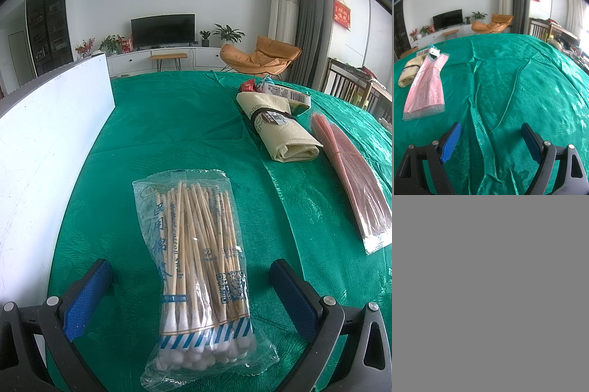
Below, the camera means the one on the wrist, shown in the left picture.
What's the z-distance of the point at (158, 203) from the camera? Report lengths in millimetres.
That's 109 mm.
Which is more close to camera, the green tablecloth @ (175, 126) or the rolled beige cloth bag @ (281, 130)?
Looks like the rolled beige cloth bag.
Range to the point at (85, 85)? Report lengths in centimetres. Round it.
16 cm.
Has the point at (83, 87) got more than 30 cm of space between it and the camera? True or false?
false
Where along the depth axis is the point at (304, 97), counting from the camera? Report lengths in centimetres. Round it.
22 cm or so.
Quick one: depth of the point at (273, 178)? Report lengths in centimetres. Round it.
The depth is 16 cm.
